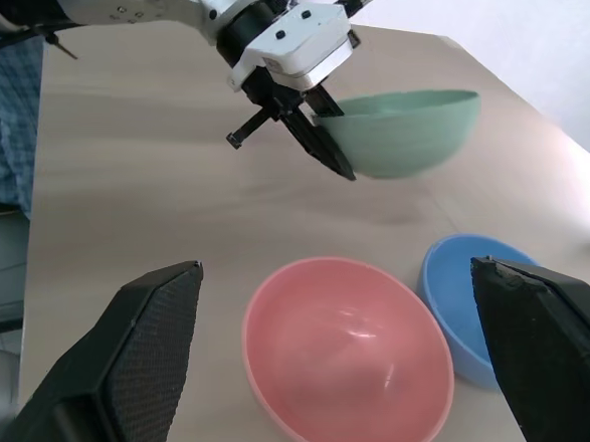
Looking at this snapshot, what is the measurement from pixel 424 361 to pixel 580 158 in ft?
1.82

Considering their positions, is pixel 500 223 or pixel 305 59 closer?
pixel 305 59

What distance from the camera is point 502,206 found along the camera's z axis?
1.533ft

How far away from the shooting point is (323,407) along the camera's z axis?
25.0cm

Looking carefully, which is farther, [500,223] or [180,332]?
[500,223]

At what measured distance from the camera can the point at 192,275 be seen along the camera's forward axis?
95 millimetres

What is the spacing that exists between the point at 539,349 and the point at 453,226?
0.37 m

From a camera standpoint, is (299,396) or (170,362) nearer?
(170,362)

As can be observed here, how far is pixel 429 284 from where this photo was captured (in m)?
0.32

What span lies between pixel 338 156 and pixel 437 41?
2.137 feet

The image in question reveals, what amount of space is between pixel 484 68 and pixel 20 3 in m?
0.80

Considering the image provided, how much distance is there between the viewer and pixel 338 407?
25.2 cm

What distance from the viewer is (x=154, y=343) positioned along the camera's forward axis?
0.232ft

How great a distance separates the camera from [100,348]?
0.06 meters

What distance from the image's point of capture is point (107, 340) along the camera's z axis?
0.06m

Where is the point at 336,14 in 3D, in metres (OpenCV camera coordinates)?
(0.023, -0.117, 0.224)

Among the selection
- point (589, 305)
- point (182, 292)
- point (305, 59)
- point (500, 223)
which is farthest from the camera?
point (500, 223)

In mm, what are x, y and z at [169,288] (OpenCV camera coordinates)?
(-25, 14, 80)

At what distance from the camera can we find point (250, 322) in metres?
0.23

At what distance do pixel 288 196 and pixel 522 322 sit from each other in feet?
1.01

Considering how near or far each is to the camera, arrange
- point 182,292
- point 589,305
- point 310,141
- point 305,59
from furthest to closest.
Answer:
1. point 310,141
2. point 305,59
3. point 182,292
4. point 589,305

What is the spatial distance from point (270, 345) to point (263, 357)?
13mm

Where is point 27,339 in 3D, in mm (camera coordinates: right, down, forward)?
(-169, 75, 247)
